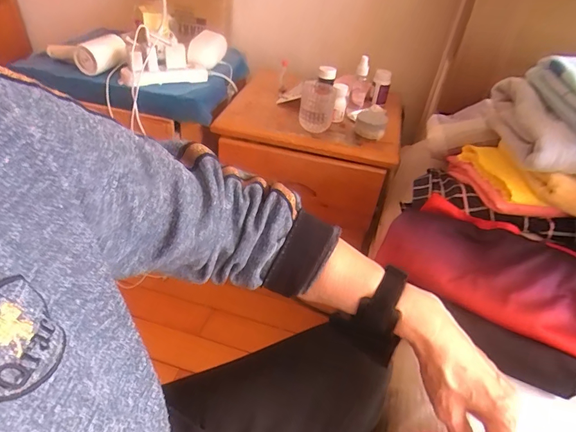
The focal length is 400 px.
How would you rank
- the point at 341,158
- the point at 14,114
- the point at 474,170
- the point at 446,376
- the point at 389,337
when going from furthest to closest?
the point at 341,158
the point at 474,170
the point at 389,337
the point at 446,376
the point at 14,114

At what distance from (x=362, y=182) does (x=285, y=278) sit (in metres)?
0.515

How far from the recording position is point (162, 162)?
10.70 inches

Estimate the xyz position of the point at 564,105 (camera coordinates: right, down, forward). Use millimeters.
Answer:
(383, -153, 563)

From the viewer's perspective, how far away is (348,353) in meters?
0.477

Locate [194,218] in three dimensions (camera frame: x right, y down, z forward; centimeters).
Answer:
(-7.1, 0.2, 30.2)

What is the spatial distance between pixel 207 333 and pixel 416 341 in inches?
29.77

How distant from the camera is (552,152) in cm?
54.5

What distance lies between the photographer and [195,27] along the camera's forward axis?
1.087 m

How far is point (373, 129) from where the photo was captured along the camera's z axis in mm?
866

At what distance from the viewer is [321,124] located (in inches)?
34.17

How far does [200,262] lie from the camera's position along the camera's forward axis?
336 millimetres

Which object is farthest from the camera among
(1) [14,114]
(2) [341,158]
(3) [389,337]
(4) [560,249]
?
(2) [341,158]

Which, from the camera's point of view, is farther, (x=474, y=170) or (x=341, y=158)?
(x=341, y=158)

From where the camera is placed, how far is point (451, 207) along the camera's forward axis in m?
0.658

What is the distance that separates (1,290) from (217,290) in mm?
923

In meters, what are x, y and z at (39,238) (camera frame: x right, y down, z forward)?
(-0.120, 0.011, 0.190)

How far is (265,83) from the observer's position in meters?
1.061

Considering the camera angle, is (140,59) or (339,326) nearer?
(339,326)

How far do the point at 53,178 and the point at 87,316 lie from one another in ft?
0.255

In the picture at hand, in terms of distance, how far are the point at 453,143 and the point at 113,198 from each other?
2.254 ft

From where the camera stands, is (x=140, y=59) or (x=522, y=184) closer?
(x=522, y=184)

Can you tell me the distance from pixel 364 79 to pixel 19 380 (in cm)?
95.5
